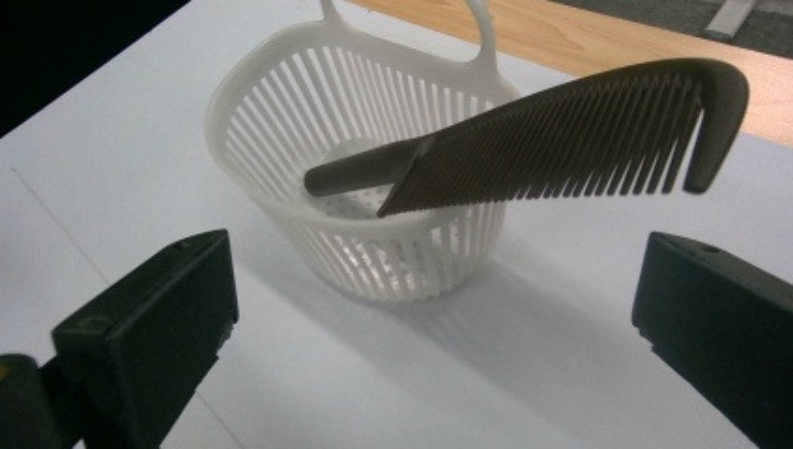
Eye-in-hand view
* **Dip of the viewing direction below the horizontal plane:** 58°
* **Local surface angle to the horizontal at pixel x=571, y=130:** 33°
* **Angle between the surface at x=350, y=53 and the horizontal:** 89°
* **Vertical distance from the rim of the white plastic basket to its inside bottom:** 9.2 centimeters
